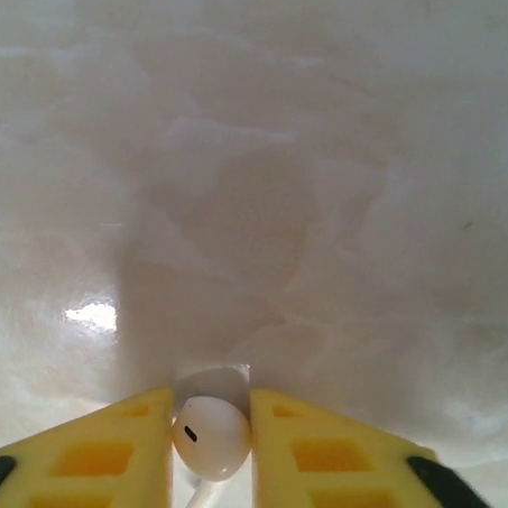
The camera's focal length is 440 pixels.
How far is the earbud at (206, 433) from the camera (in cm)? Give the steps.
Actual size ≈ 1.6 cm
Endpoints: (179, 413), (243, 461)
Size in the image = sqrt((243 - 179)^2 + (461 - 413)^2) = 80 px
Distance = focal length * actual size / size in the image = 440 * 1.6 / 80 = 8.8 cm
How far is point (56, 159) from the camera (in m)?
0.08
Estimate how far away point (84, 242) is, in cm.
8.5
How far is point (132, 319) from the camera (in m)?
0.09
